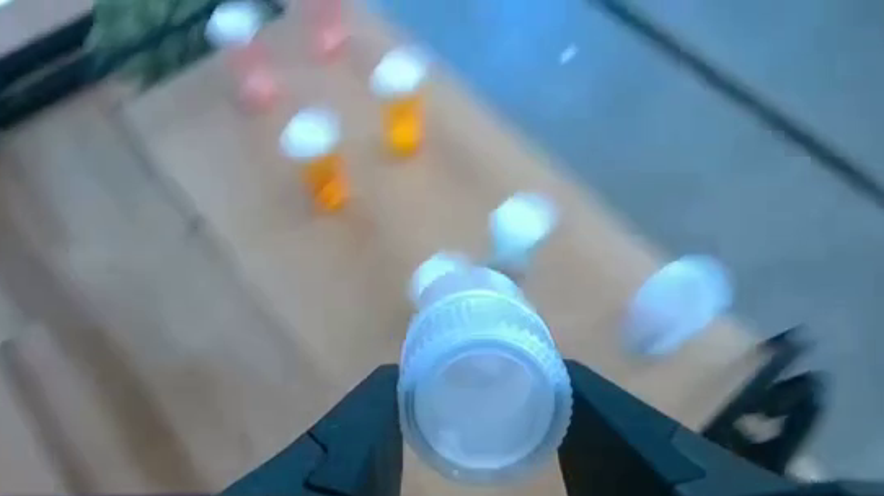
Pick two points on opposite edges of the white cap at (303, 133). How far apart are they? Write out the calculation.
True span ~ 3.0 cm
Opposite edges: (281, 133), (338, 133)
Span in pixels = 338 - 281 = 57 px
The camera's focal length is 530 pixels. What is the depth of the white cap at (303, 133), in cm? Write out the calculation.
Distance = focal length * true span / span in pixels = 530 * 3.0 / 57 = 27.9 cm
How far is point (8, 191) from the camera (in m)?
0.510
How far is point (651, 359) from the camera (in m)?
0.292
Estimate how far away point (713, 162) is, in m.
1.480
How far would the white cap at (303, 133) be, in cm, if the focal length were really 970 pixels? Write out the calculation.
Distance = focal length * true span / span in pixels = 970 * 3.0 / 57 = 51.1 cm
